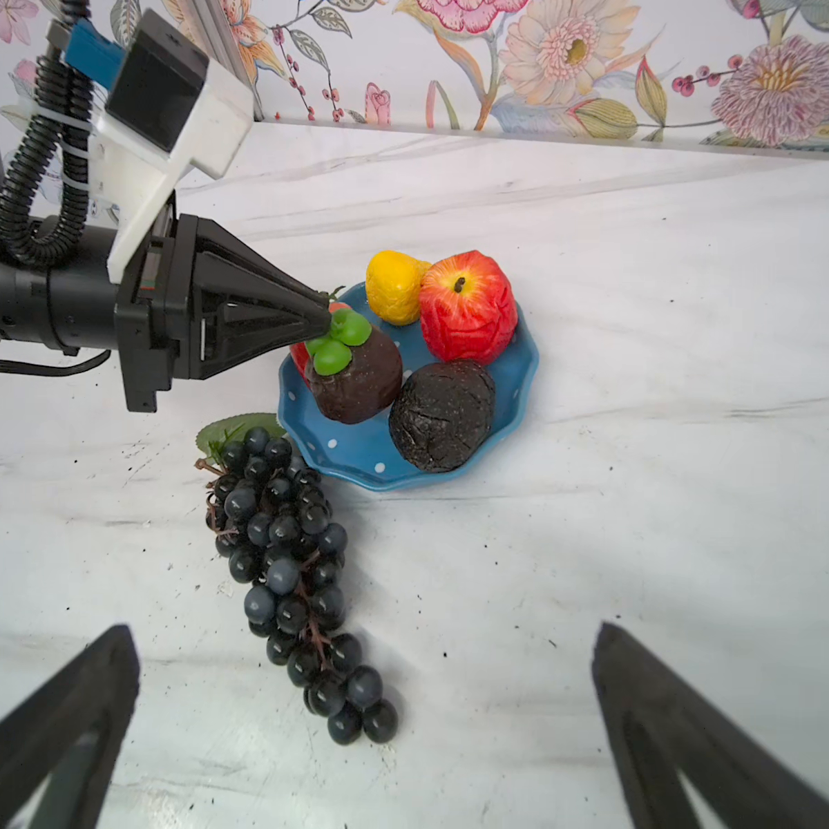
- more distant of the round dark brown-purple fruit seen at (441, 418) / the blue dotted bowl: blue dotted bowl
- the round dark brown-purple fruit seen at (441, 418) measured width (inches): 2.3
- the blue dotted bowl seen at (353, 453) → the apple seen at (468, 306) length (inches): 4.9
